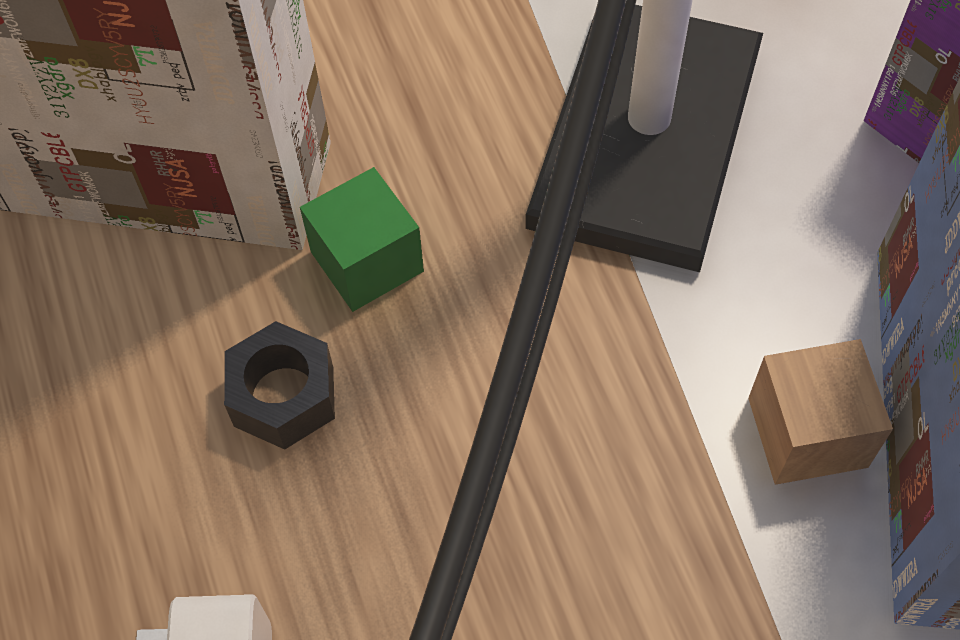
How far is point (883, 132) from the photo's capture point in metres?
0.568

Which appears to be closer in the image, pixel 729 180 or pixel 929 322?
pixel 929 322

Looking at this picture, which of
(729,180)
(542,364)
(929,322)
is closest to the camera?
(929,322)

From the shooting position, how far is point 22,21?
444mm

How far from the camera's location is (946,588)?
1.422 ft

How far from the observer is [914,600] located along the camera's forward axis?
449 mm

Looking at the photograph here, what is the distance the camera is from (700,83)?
567 millimetres

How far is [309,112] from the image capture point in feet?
1.733

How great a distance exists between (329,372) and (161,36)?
0.455 feet

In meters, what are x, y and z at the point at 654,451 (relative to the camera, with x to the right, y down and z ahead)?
(0.065, 0.049, 0.505)

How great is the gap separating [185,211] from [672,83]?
199mm

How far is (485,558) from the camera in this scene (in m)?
0.487

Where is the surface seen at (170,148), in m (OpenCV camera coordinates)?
(-0.114, -0.063, 0.497)

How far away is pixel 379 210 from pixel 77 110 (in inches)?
4.57

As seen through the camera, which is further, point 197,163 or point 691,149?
point 691,149

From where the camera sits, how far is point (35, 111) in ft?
1.608

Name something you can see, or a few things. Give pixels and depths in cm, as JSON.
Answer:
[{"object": "cube", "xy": [818, 411], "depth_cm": 47.2}]

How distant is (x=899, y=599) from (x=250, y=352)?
0.249m
